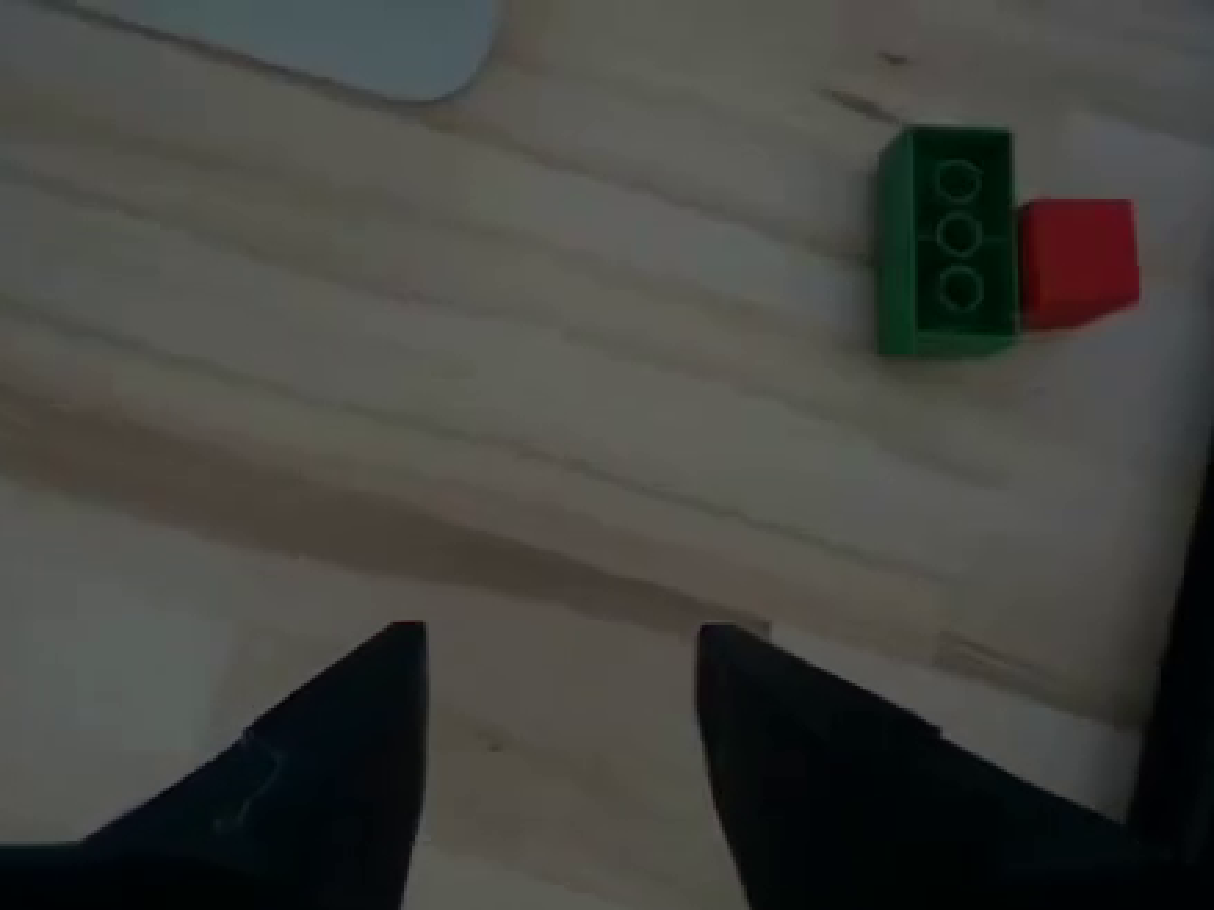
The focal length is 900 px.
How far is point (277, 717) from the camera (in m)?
0.08
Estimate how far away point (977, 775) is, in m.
0.07
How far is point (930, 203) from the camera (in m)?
0.26
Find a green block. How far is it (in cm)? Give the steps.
Position in the image: (952, 305)
Edge pixels: (948, 128), (948, 355)
Span in the image = 355 - 128 = 227 px
Actual span: about 6.7 cm
Depth = focal length * actual span / span in the image = 900 * 6.7 / 227 = 26.6 cm
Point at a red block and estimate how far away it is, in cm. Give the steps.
Position in the image: (1079, 239)
Edge pixels: (1077, 201), (1083, 325)
Span in the image = sqrt((1083 - 1077)^2 + (325 - 201)^2) = 124 px
Actual span: about 3.6 cm
Depth = focal length * actual span / span in the image = 900 * 3.6 / 124 = 26.1 cm
